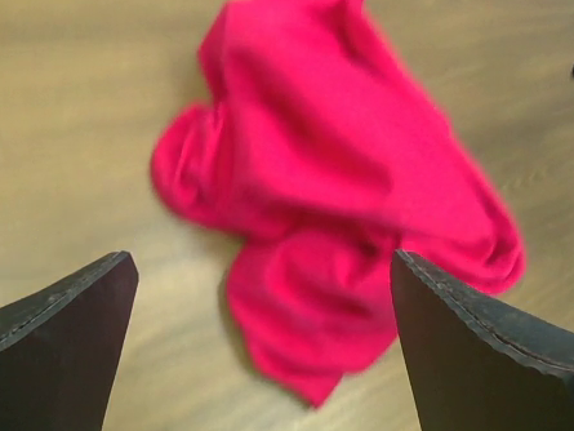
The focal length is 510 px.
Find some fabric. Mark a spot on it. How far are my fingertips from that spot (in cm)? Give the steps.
Where the fingertips would meet: at (262, 262), depth: about 14.9 cm
Fabric: at (323, 158), depth: about 29.0 cm
Forward = object depth - fingertip depth = 29.0 - 14.9 = 14.1 cm
Right of the fingertips: about 2.9 cm
Down from the fingertips: about -4.4 cm
Distance = sqrt(forward^2 + right^2 + down^2) = sqrt(14.1^2 + 2.9^2 + (-4.4)^2) = 15.1 cm
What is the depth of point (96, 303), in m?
0.123
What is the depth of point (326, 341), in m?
0.306
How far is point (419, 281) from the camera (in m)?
0.124
